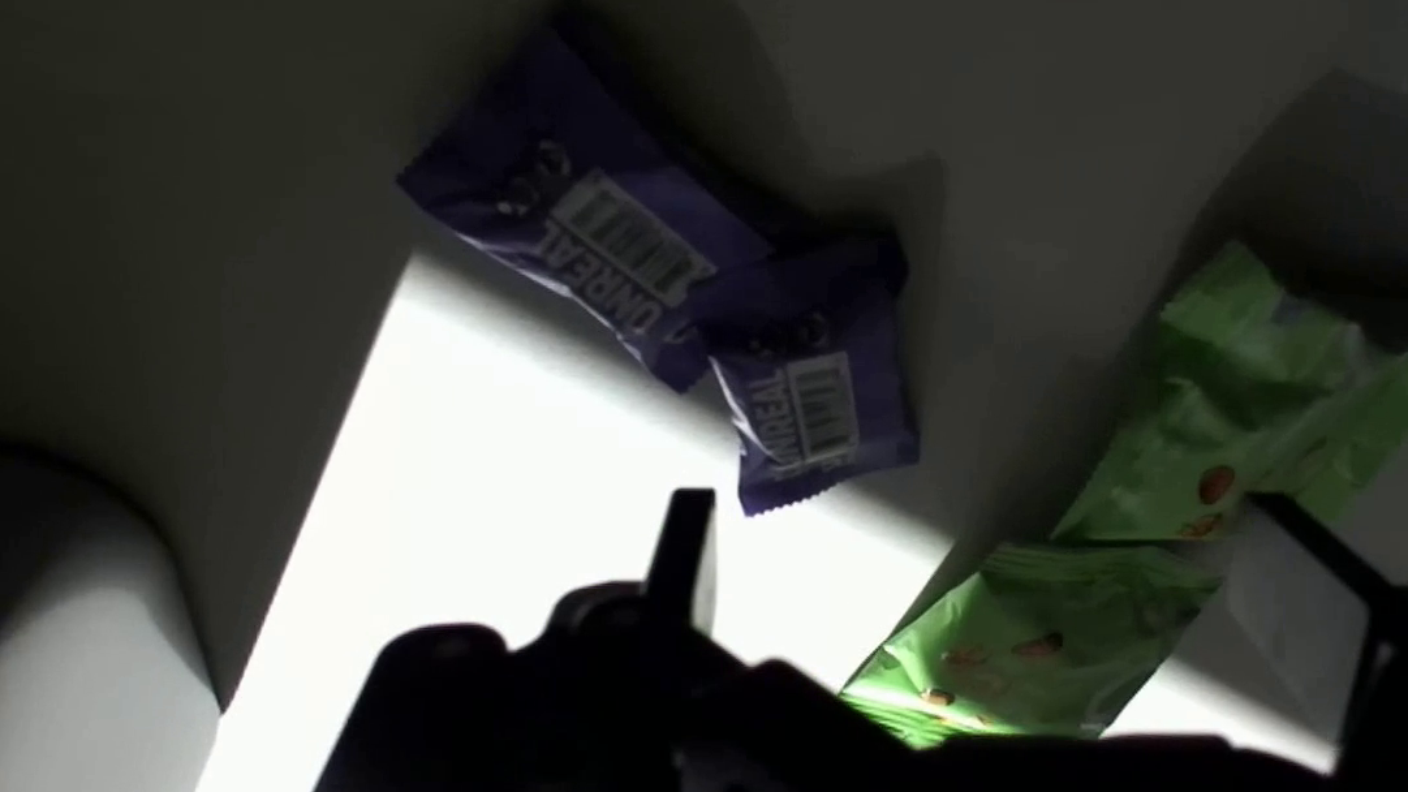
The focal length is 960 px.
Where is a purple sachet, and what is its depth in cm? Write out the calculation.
Position in the image: (793, 314)
Opposite edges: (726, 394), (897, 351)
Span in the image = √((897 - 726)² + (394 - 351)²) = 176 px
Actual span ≈ 3.9 cm
Depth = focal length · actual span / span in the image = 960 · 3.9 / 176 = 21.3 cm
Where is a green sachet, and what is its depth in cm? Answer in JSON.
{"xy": [1025, 659], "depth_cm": 27.0}
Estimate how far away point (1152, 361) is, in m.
0.230
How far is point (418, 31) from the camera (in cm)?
17.1
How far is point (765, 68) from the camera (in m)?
0.185
